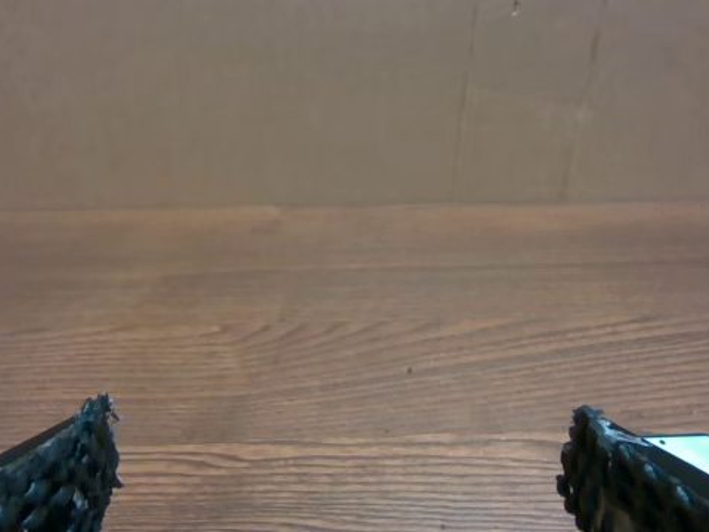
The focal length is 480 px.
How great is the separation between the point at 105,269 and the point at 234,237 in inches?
5.39

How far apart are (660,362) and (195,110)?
1.749 feet

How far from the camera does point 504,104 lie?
0.578m

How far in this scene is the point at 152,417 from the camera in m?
0.315

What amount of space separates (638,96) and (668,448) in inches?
18.05

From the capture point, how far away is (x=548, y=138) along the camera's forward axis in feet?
1.966

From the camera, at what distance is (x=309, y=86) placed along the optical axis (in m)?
0.559

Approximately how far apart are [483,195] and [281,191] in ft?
0.864

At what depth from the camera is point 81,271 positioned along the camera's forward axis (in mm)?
478

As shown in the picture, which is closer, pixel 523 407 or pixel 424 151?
pixel 523 407

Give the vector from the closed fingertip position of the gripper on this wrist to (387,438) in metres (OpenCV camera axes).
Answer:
(0.023, 0.075, 0.207)

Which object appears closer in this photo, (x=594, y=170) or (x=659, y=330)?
(x=659, y=330)

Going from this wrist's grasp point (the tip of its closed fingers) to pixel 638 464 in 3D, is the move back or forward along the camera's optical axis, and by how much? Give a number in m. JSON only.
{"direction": "back", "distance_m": 0.019}

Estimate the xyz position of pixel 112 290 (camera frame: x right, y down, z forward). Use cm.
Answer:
(-22.9, 2.3, 44.9)

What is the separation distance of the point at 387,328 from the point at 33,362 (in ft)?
0.910

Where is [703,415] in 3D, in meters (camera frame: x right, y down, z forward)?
(0.231, 0.099, 0.318)

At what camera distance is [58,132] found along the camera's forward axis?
1.877 ft

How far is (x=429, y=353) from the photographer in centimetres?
37.2

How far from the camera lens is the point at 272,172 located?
604 mm

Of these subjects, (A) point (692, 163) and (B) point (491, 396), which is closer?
(B) point (491, 396)

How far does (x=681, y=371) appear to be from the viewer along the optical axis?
1.164 feet

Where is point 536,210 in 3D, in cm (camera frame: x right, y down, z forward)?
(23.1, -7.0, 61.3)

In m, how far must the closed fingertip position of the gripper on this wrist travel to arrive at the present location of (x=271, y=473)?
0.210

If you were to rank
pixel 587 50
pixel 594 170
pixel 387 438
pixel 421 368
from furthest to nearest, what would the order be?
pixel 594 170 > pixel 587 50 > pixel 421 368 > pixel 387 438

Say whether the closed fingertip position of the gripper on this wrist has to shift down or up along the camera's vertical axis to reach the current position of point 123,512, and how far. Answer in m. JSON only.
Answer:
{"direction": "down", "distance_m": 0.100}

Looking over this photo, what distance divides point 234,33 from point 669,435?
542 millimetres

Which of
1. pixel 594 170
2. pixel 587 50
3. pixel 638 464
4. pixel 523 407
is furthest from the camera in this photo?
pixel 594 170
